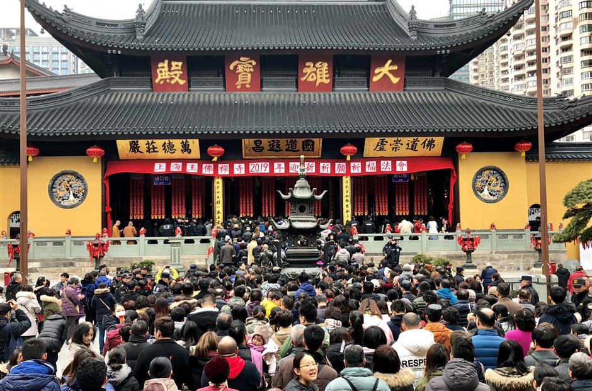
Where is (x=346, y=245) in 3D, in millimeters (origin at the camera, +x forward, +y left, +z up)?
(17594, -1477, -1486)

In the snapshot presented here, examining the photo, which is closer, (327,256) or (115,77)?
(327,256)

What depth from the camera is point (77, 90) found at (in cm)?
2462

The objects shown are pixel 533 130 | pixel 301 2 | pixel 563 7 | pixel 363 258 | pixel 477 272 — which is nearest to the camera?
pixel 363 258

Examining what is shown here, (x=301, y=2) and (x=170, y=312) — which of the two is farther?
(x=301, y=2)

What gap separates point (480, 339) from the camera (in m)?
6.34

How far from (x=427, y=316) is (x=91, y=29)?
21.9m

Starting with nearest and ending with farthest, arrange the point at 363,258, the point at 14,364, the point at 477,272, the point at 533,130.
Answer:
the point at 14,364, the point at 363,258, the point at 477,272, the point at 533,130

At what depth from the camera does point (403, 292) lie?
9766mm

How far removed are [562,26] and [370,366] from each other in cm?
6139

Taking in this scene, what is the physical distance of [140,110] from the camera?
2388 cm

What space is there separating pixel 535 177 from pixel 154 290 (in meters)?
19.0

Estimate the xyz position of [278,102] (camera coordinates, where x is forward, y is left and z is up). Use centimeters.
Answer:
(2508, 75, 392)

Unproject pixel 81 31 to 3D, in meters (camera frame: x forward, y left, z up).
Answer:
(23.67, 8.51, 6.52)

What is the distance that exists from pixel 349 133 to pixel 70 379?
59.8 ft

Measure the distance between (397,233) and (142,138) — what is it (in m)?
10.0

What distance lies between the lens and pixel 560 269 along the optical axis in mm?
14484

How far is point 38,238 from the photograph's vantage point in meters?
20.2

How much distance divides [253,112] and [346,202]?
17.1ft

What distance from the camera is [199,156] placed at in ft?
79.1

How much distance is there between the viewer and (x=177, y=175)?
1053 inches

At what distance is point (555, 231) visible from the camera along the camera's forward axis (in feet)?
69.8
